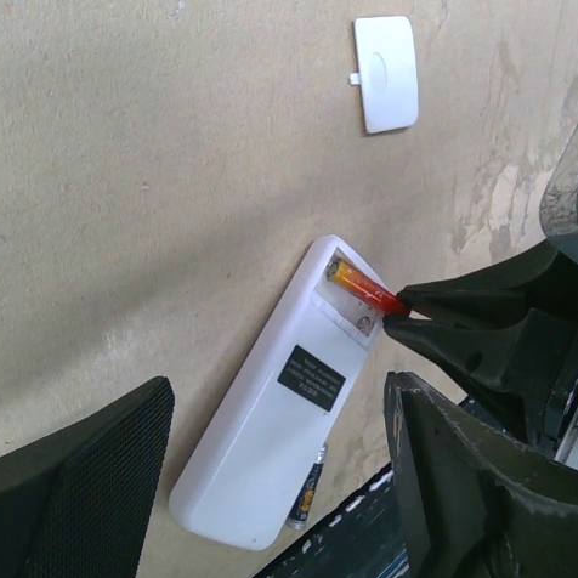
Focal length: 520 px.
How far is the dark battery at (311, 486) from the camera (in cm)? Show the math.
True size ≈ 3.9 cm
Edges: (294, 527), (327, 449)
Size in pixels = √((327 − 294)² + (527 − 449)²) = 85 px
Distance = focal length × true size / size in pixels = 520 × 3.9 / 85 = 23.9 cm
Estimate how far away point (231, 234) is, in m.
0.205
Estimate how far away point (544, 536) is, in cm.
5.7
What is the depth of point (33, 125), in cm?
15.6
